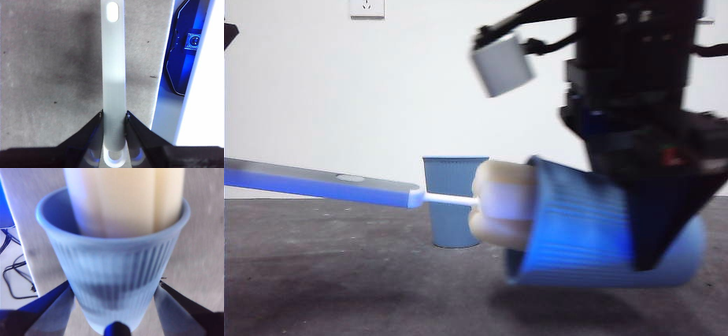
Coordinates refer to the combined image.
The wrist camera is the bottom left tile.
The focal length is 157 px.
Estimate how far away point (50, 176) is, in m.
0.131
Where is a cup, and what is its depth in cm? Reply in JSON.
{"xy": [115, 269], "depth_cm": 7.0}
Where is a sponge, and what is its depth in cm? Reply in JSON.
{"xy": [122, 199], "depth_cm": 11.0}
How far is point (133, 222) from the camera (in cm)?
11.3
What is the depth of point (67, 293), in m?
0.097
